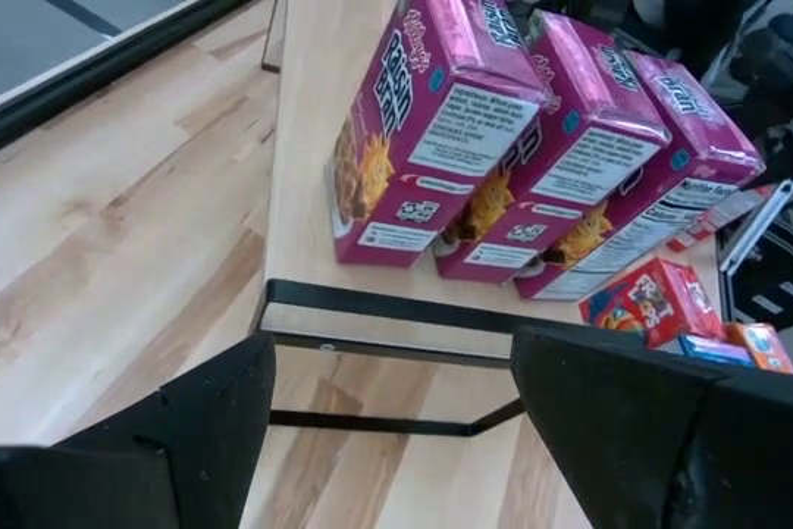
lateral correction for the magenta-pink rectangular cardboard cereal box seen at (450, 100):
right
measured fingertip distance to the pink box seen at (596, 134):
13.3 centimetres
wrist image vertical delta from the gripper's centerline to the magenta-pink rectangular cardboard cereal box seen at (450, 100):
5.4 centimetres up
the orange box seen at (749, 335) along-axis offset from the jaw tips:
25.6 centimetres
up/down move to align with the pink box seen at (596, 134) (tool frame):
4.2 centimetres up
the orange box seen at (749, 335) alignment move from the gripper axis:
32.6 centimetres to the right, 13.2 centimetres down
